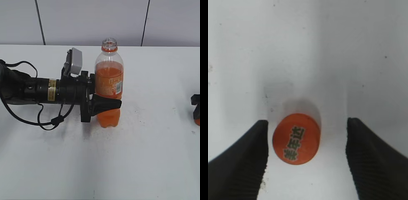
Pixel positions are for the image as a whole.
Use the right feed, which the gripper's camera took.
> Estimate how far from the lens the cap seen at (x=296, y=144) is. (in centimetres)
11.8
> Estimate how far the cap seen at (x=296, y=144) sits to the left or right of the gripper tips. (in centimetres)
left: 0.7
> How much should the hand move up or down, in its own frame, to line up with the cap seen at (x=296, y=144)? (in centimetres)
down: 0.3
